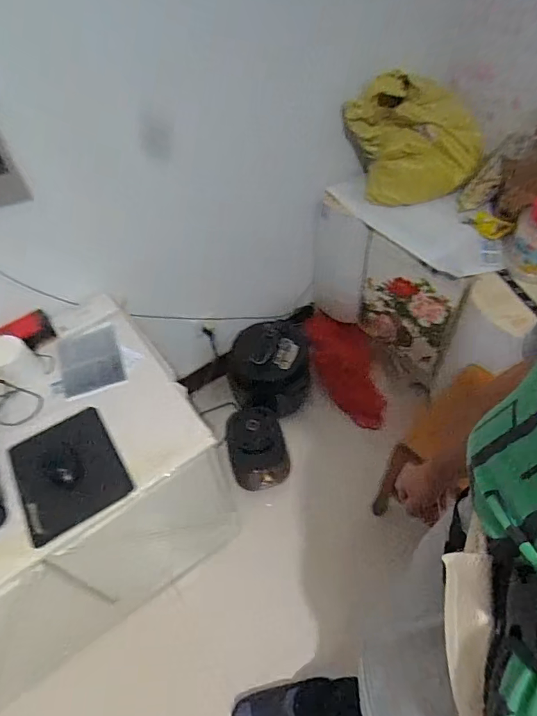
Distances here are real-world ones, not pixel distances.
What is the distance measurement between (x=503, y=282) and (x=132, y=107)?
0.93 metres

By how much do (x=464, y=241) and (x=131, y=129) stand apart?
93.3 cm

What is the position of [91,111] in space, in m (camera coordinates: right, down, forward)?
(-0.334, -0.465, 0.860)

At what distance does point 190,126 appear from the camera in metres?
1.04

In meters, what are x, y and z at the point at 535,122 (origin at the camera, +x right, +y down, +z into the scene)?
(0.674, -0.596, 1.149)

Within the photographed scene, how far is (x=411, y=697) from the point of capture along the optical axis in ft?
1.21

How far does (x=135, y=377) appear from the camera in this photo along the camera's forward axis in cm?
106.3

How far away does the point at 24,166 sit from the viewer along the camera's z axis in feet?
3.03

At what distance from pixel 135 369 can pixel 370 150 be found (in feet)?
2.96

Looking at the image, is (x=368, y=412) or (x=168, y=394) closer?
(x=168, y=394)

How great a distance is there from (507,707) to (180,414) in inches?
32.75

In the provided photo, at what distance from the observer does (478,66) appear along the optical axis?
123.3 centimetres

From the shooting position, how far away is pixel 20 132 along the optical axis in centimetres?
84.8

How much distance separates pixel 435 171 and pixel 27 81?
3.456 feet

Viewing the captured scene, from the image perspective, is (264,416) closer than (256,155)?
No

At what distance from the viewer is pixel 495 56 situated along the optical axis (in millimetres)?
1216

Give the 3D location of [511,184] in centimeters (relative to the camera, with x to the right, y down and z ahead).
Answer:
(65.6, -47.0, 122.8)

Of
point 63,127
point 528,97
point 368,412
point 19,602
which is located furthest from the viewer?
point 368,412

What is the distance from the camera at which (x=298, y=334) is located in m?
1.63

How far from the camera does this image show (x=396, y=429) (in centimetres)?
163.7

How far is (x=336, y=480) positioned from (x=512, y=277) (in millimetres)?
889

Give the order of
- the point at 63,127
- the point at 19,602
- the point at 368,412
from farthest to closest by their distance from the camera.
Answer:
1. the point at 368,412
2. the point at 19,602
3. the point at 63,127

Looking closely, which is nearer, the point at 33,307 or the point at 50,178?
the point at 50,178
